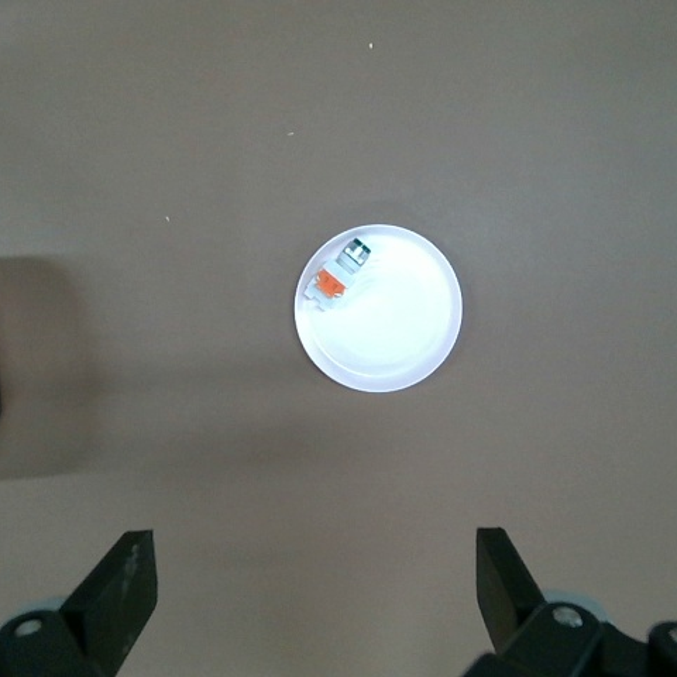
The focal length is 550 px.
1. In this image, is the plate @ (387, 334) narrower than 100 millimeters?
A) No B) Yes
A
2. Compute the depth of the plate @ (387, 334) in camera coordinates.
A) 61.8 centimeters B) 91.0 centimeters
A
